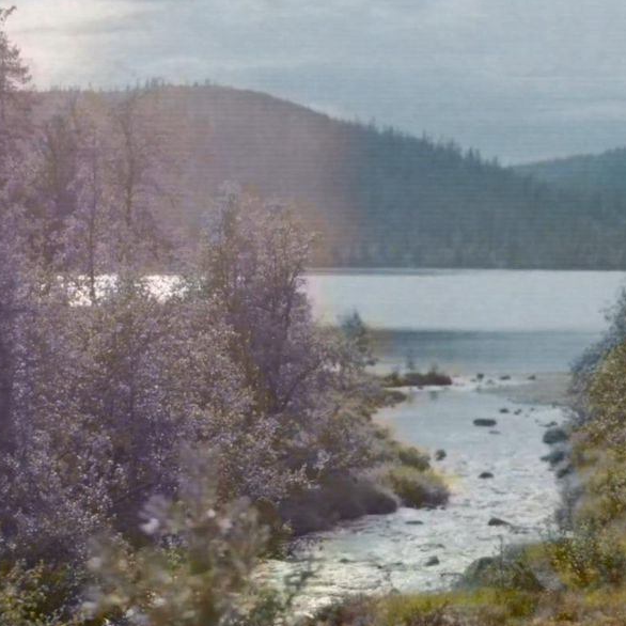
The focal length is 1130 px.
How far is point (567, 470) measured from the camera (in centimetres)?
3730

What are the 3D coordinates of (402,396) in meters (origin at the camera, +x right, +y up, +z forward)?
(4.98, -4.69, 62.62)

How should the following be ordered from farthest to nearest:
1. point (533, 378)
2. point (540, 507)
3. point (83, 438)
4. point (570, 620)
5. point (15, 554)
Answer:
point (533, 378)
point (540, 507)
point (83, 438)
point (15, 554)
point (570, 620)

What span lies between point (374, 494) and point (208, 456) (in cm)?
2892

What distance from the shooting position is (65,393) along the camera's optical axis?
20825 millimetres

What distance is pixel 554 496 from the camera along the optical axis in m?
33.8

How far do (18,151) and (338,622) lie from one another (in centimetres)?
1903

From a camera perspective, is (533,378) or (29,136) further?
(533,378)

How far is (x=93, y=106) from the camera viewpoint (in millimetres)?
54169

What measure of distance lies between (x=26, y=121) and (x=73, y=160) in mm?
7579

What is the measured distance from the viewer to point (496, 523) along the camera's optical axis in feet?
97.6

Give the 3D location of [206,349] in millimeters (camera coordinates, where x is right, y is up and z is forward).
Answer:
(-2422, -848, 25864)

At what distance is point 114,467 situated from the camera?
22342 millimetres

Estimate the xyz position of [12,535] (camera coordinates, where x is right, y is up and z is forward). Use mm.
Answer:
(-4707, -3495, 17777)

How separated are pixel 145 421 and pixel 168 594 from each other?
57.9 ft

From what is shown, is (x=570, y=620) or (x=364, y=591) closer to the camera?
(x=570, y=620)

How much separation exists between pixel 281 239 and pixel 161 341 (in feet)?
42.0

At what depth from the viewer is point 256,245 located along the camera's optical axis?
116 ft

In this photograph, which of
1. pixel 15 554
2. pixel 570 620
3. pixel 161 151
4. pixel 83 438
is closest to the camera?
pixel 570 620

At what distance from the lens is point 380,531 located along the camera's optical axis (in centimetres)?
3000

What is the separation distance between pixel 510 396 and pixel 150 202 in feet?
84.7

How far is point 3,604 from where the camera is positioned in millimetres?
11070

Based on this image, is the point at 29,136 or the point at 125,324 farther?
the point at 29,136
